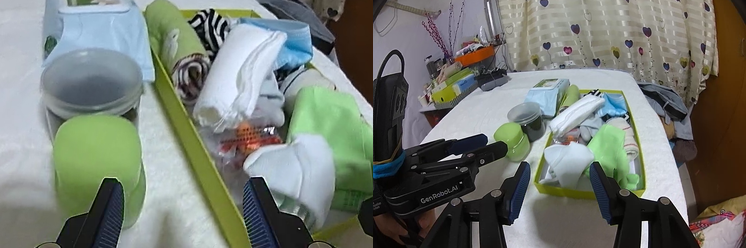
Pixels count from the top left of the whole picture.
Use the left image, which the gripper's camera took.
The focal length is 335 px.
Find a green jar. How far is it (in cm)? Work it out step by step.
Pixel: (99, 166)
Endpoints: (53, 170), (145, 170)
Size in the image = 145 - 53 = 92 px
Actual size ≈ 4.8 cm
Depth = focal length · actual size / size in the image = 335 · 4.8 / 92 = 17.5 cm
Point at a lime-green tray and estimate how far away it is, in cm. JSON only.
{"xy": [199, 160], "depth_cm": 22.7}
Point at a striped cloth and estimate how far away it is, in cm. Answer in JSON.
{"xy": [210, 25], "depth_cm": 33.8}
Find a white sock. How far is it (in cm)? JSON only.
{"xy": [296, 171], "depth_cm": 17.9}
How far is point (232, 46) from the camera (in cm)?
24.8
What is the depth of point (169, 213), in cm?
21.1
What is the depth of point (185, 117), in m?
0.240
